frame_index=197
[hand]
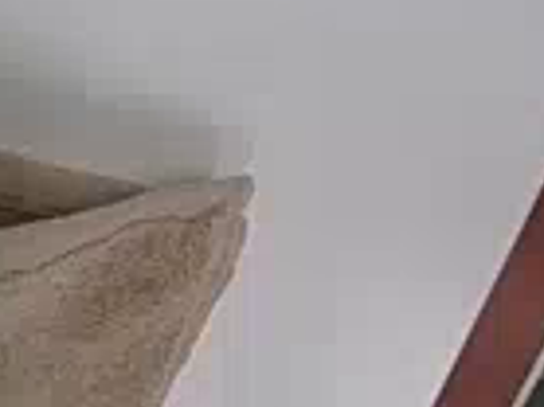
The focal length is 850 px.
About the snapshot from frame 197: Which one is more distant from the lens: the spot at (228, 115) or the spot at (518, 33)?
the spot at (518, 33)

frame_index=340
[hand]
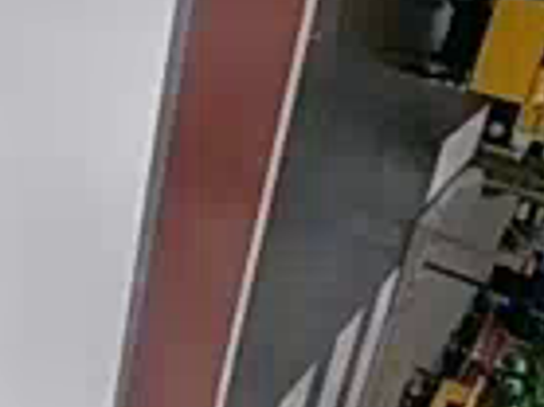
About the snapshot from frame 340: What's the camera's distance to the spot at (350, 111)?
412.6 cm

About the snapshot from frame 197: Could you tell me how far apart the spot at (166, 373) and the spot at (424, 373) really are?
19.7 cm

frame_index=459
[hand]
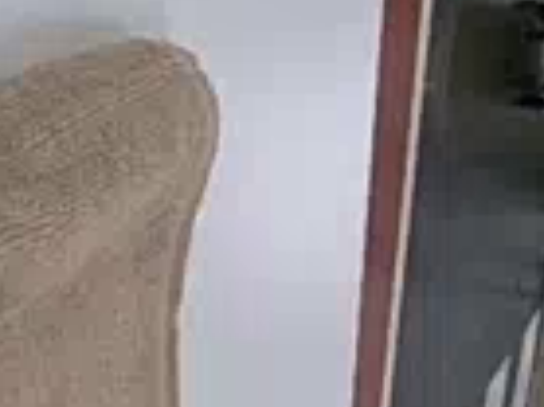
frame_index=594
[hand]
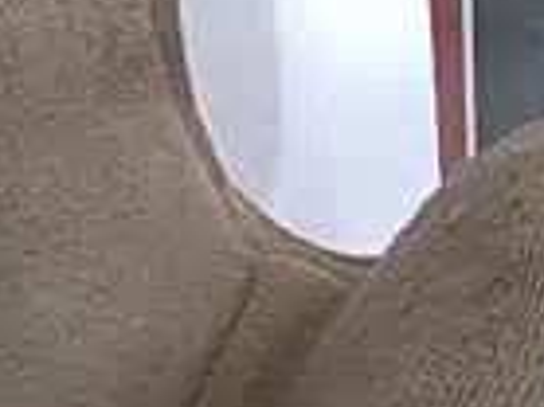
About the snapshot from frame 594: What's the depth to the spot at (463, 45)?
319.6 cm

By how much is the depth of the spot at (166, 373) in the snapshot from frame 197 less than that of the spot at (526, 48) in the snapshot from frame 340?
428.2 cm

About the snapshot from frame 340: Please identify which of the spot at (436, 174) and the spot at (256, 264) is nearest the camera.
the spot at (256, 264)

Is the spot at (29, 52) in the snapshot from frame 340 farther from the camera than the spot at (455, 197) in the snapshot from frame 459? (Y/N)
N

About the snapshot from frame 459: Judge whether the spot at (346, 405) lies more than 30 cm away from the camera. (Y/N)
Y

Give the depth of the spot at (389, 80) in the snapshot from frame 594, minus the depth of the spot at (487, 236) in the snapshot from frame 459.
-421.8 cm

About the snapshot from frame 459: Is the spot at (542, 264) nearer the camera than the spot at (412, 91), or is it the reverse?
the spot at (412, 91)

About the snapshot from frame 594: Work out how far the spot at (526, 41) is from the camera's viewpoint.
398.9 cm

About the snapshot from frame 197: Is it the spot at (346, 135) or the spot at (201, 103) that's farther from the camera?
the spot at (346, 135)

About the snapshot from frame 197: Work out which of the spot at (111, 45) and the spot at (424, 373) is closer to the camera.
the spot at (111, 45)

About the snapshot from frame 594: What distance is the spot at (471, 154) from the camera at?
345.9 cm

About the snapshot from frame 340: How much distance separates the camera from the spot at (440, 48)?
492.8 cm

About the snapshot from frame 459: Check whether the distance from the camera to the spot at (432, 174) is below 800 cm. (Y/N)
Y

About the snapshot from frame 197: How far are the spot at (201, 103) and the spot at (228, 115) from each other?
1.3 cm

